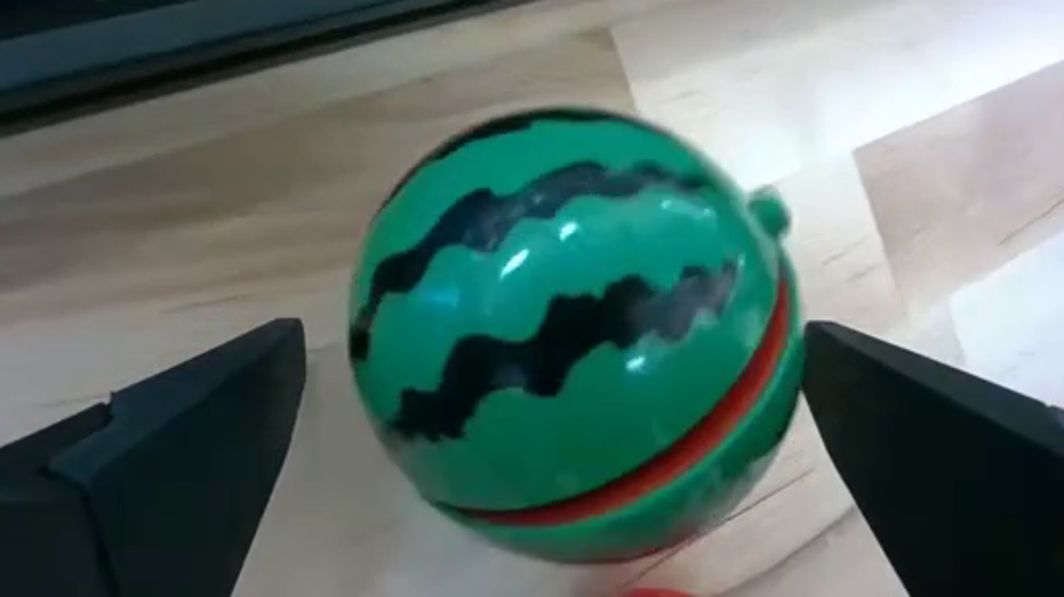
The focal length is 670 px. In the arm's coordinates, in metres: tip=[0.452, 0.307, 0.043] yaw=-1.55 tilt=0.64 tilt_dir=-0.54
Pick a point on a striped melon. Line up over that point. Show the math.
Striped melon: pixel (573, 329)
Going straight down, the gripper lands at: (557, 348)
Offset right in the image: about -0.012 m, ignoring height (the point only appears right of the landing spot because of the viewpoint)
Offset up in the image: about 0.001 m
Image right, in the arm's axes = (cos(yaw), sin(yaw)) = (cos(-1.55), sin(-1.55)) = (0.021, -1.000)
Image up, in the arm's axes = (-sin(yaw), cos(yaw)) = (1.000, 0.021)
Move = offset right * image right + offset up * image up = -0.012 * (0.021, -1.000) + 0.001 * (1.000, 0.021) = (0.001, 0.012) m
New position = tip + move = (0.452, 0.307) + (0.001, 0.012) = (0.453, 0.319) m
Length of the move = sqrt(0.001^2 + 0.012^2) = 0.012 m
Lined up before the move (within 0.02 m)? 0.012 < 0.02, so yes
